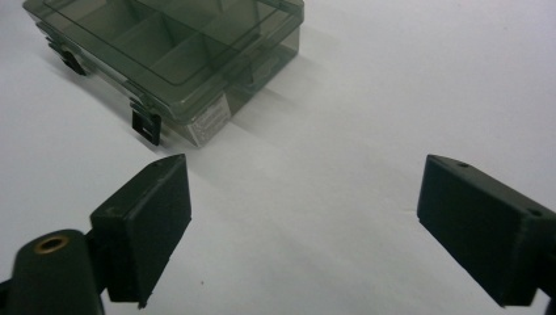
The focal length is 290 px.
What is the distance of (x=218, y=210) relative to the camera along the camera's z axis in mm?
186

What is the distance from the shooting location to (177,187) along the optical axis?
8.8 centimetres

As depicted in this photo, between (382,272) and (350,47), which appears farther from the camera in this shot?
(350,47)

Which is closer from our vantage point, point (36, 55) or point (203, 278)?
point (203, 278)

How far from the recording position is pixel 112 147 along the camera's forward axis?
21.6 centimetres

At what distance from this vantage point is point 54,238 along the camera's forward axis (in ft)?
0.20

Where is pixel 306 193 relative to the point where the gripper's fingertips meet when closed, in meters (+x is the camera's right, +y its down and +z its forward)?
(0.010, 0.017, 0.075)

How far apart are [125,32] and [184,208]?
0.621ft

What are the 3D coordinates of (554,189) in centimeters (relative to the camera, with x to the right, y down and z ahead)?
(17.4, 2.0, 17.8)

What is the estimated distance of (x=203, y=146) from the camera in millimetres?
212

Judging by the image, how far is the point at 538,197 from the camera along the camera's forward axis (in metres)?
0.17

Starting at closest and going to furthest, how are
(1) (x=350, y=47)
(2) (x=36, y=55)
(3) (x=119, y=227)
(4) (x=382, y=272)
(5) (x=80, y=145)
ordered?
(3) (x=119, y=227) < (4) (x=382, y=272) < (5) (x=80, y=145) < (1) (x=350, y=47) < (2) (x=36, y=55)

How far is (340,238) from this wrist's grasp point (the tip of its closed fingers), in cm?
7.9

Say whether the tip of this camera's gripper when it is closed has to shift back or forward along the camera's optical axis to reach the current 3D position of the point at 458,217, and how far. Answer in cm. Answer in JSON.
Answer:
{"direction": "back", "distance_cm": 3.0}

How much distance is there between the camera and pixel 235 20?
0.703 ft

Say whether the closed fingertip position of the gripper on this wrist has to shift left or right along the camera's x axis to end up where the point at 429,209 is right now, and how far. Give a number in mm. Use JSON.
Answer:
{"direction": "right", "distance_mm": 42}

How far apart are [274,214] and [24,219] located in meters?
0.17

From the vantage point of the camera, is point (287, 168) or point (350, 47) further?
point (350, 47)

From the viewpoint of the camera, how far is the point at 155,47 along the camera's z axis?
20.5cm

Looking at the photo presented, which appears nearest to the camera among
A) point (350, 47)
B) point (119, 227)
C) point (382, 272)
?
point (119, 227)

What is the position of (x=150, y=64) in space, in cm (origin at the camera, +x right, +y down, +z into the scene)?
(-8.6, -6.2, 19.1)

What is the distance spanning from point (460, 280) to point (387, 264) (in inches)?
1.54

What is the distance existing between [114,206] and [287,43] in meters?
0.20

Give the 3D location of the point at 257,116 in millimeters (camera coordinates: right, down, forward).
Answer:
(-15, -32, 223)

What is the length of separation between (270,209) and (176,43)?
0.469 ft

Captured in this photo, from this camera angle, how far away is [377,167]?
0.19 metres

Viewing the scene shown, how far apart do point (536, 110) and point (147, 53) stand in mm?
286
